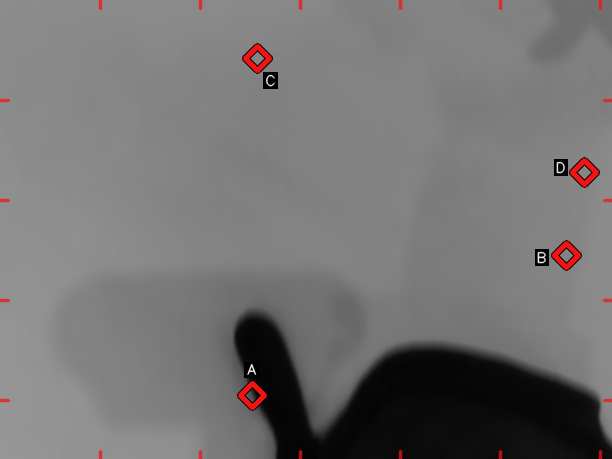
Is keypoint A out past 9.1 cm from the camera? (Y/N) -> Y
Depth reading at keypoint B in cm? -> ~23.8 cm
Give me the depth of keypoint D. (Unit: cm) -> ~24.9 cm
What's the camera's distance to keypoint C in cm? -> ~26.1 cm
